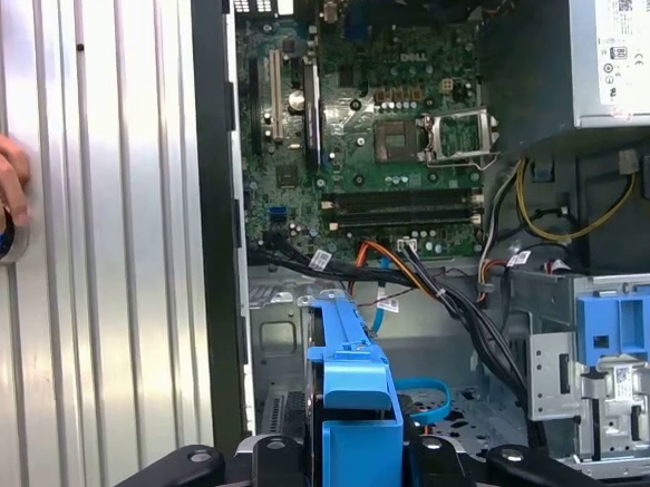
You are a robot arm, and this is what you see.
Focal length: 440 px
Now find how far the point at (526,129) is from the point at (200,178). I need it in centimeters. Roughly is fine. 27 cm
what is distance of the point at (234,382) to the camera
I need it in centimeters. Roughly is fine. 28 cm
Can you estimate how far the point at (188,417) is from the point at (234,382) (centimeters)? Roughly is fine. 21 cm
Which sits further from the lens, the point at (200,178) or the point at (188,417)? the point at (188,417)
